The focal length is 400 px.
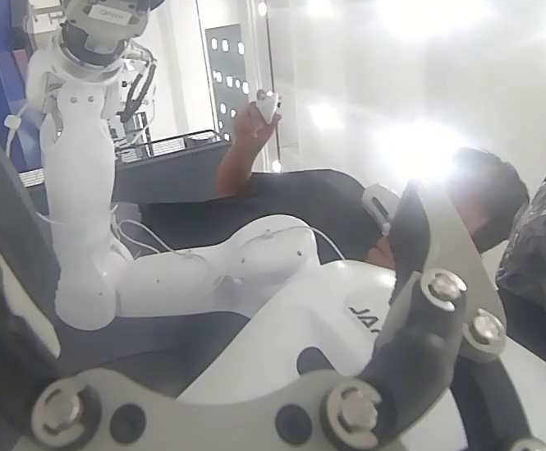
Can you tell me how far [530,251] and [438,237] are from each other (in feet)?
1.24

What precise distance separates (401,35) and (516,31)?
4.763 ft

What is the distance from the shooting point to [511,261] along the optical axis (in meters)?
0.43

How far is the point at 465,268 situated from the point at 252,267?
42.4cm

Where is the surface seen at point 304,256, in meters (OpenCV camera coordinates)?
(0.037, 0.037, 0.509)

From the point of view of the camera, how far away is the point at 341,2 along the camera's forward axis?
19.695ft

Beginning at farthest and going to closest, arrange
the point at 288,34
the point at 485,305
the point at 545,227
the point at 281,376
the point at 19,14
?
the point at 288,34 → the point at 19,14 → the point at 545,227 → the point at 281,376 → the point at 485,305

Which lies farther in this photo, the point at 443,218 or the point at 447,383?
the point at 443,218

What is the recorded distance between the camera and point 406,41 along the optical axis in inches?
215.57

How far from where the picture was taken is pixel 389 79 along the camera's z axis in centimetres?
584.9

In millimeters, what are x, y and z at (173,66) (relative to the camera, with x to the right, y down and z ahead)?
(-1935, -3102, 7263)

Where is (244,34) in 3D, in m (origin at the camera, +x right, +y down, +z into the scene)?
(-0.529, -3.808, 7.413)

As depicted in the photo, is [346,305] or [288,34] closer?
[346,305]

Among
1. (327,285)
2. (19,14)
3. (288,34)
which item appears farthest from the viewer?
(288,34)

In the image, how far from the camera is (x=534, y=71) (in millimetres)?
4610

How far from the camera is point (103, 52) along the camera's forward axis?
349 mm

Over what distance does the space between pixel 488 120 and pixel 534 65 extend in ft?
2.69

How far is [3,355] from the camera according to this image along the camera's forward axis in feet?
0.22

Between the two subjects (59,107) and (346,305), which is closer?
(346,305)

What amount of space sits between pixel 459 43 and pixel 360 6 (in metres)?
1.62

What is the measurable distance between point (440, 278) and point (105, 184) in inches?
17.23

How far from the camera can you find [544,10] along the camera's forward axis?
170.04 inches

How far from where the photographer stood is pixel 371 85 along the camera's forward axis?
19.712 feet
